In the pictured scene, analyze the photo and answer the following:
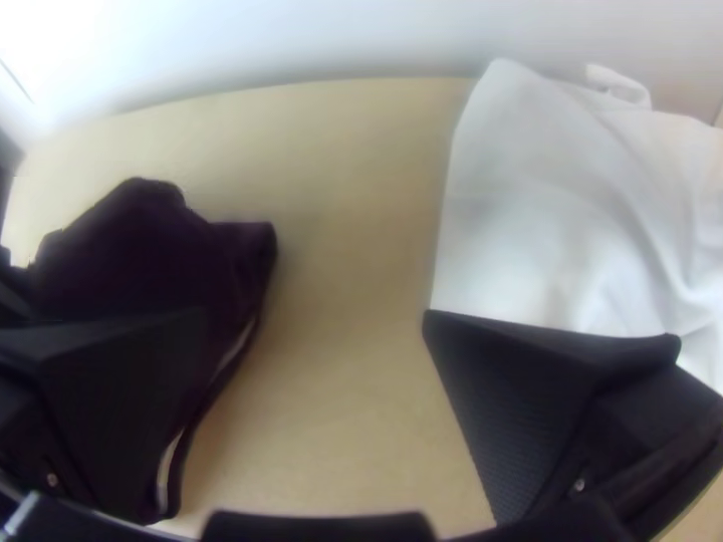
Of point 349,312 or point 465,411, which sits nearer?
point 465,411

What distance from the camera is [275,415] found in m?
0.200

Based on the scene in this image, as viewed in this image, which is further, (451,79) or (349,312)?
(451,79)

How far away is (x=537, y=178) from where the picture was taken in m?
0.176

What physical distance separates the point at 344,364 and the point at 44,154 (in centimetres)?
70.9

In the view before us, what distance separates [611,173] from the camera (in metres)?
0.164

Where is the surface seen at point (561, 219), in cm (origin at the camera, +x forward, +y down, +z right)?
(16.7, -2.5, 11.2)

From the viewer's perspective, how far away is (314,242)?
248mm

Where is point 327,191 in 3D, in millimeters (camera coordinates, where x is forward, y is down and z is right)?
(265, -63, -26)

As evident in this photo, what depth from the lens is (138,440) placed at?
61 mm

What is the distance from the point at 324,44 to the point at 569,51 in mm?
401

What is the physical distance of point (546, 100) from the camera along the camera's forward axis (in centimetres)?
18.7

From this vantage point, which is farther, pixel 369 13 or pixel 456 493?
pixel 369 13

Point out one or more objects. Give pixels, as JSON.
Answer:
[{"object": "dark t-shirt", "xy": [140, 260]}]

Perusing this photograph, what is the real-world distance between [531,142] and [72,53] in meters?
0.958

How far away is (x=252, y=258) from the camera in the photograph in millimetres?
224

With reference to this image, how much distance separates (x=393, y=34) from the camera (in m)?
0.431

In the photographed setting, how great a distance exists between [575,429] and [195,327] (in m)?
0.097
